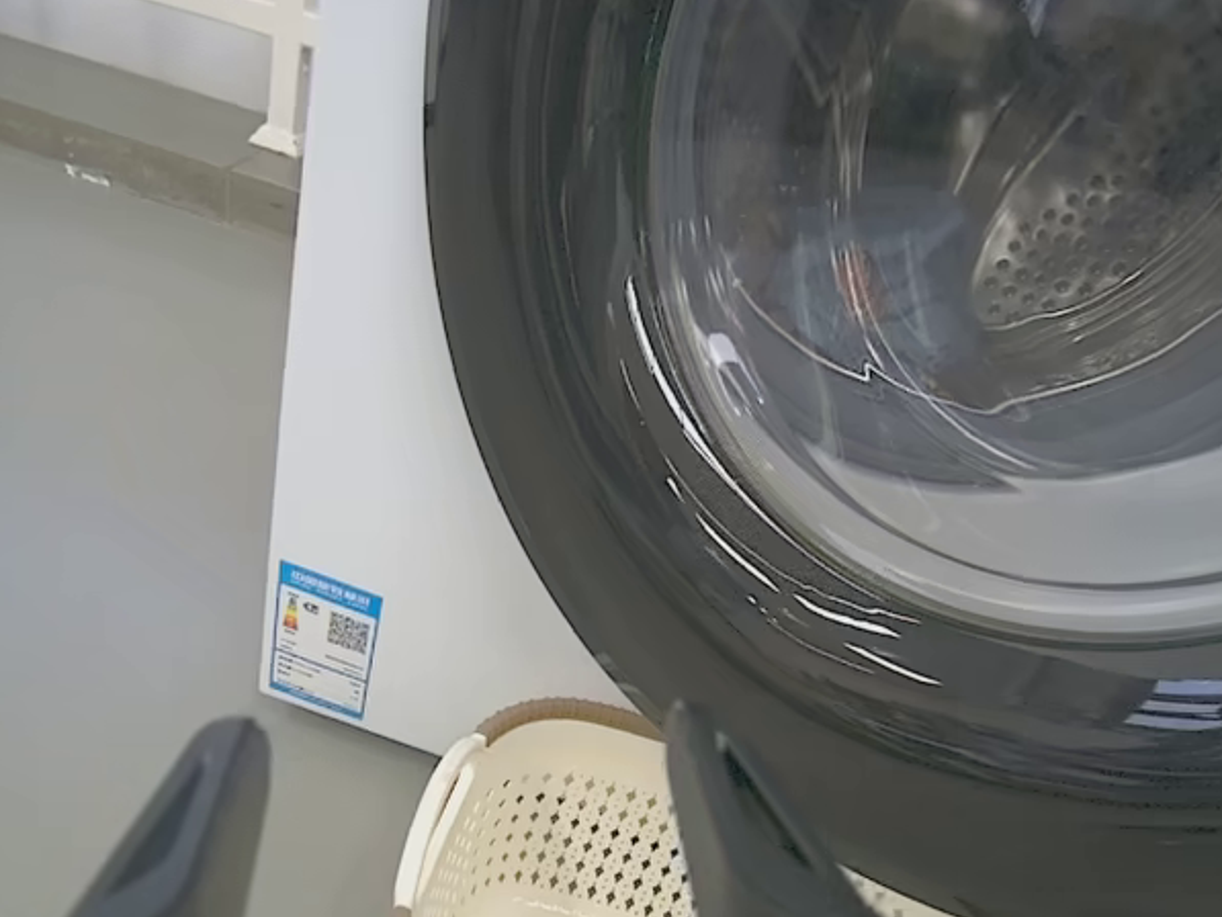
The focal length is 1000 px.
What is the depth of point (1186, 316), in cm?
39.8
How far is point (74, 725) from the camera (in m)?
0.611
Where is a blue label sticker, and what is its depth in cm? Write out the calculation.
Pixel: (322, 608)
Edge pixels: (272, 632), (373, 651)
Size in pixels = sqrt((373 - 272)**2 + (651 - 632)**2) = 103 px
True size ~ 6.4 cm
Depth = focal length * true size / size in pixels = 1000 * 6.4 / 103 = 62.1 cm
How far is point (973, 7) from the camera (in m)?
0.364
